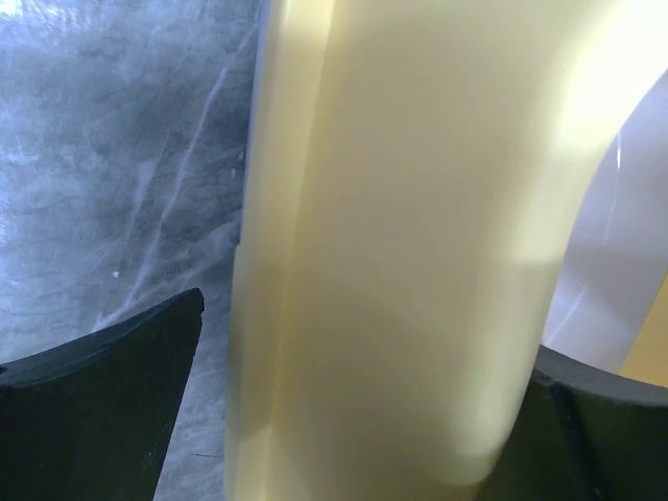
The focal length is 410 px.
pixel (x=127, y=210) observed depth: 0.168 m.
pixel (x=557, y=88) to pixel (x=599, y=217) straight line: 0.270 m.
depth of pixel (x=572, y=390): 0.064 m.
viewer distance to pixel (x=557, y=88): 0.065 m.
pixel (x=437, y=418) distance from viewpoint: 0.084 m.
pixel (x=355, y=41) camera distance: 0.089 m.
